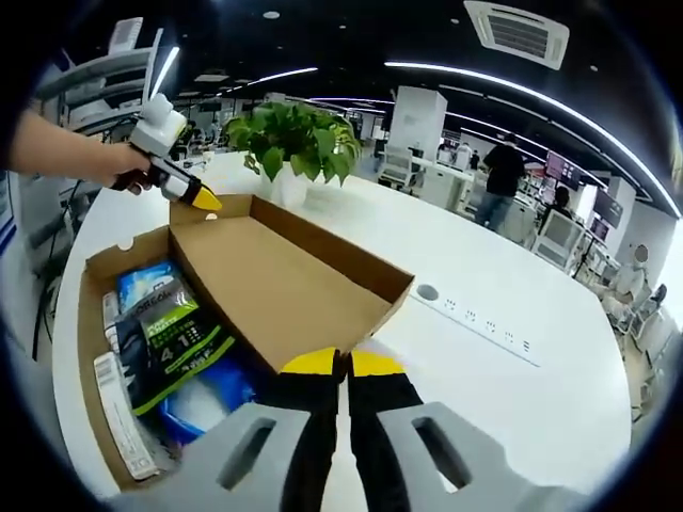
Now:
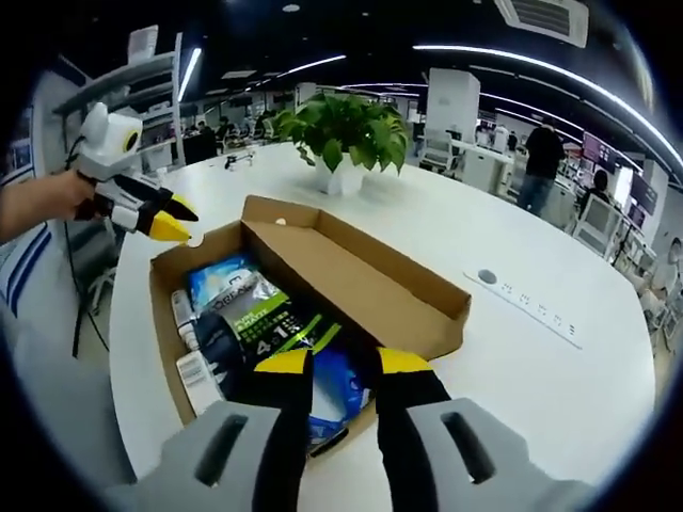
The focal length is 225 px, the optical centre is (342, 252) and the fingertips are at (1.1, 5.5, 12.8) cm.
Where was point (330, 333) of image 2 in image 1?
[224, 346]
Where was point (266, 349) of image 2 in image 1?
[169, 356]
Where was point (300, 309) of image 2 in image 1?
[204, 320]
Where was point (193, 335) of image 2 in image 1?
[116, 338]
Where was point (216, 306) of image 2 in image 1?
[137, 311]
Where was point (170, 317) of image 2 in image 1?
[99, 319]
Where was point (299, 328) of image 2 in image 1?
[200, 337]
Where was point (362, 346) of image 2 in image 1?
[254, 360]
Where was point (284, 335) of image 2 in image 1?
[186, 344]
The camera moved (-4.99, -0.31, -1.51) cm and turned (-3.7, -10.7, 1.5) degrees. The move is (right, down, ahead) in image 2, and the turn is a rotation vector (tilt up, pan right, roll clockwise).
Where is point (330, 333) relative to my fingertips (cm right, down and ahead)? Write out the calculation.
In image 1: (224, 346)
Lens distortion: too large to triangulate
Estimated depth ≈ 18.2 cm
Right of the camera ≈ -1.0 cm
Down from the camera ≈ 6.9 cm
Offset = (right, down, depth) - fingertips = (-1.0, 6.9, 18.2) - (1.1, 5.5, 12.8) = (-2.1, 1.4, 5.4) cm
Between the fingers? no
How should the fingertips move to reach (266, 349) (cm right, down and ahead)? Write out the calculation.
In image 1: (169, 356)
Lens distortion: too large to triangulate
Estimated depth ≈ 18.0 cm
Right of the camera ≈ -6.8 cm
Down from the camera ≈ 8.7 cm
Offset = (right, down, depth) - fingertips = (-6.8, 8.7, 18.0) - (1.1, 5.5, 12.8) = (-7.9, 3.2, 5.2) cm
Between the fingers? no
